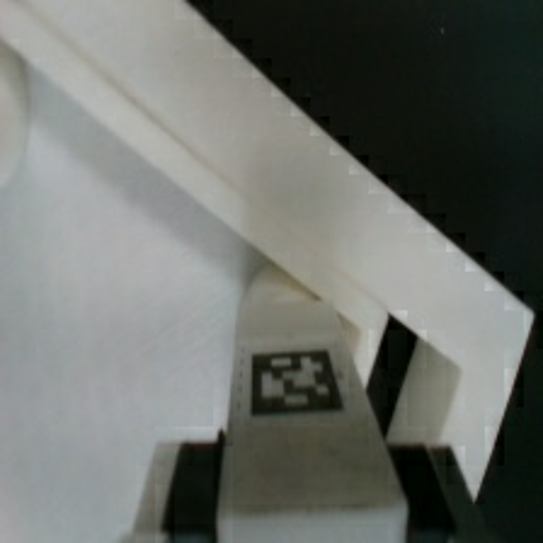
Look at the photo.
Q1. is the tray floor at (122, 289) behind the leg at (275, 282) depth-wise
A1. yes

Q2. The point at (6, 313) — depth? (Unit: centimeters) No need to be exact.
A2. about 14 cm

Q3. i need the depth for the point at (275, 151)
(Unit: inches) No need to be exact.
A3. about 5 in

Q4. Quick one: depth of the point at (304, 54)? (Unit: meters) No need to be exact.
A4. about 0.14 m

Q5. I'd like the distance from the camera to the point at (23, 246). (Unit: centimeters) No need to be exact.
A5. about 14 cm

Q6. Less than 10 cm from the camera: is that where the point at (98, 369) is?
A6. no

